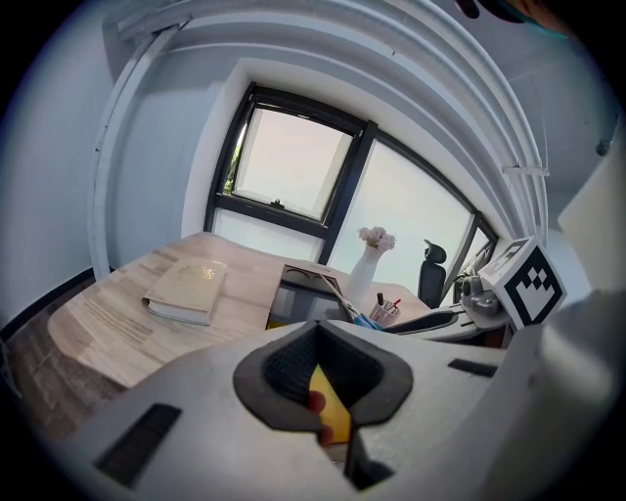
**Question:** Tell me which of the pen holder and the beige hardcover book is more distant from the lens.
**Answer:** Looks like the pen holder.

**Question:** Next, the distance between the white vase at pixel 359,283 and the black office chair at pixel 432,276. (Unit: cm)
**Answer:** Approximately 82 cm.

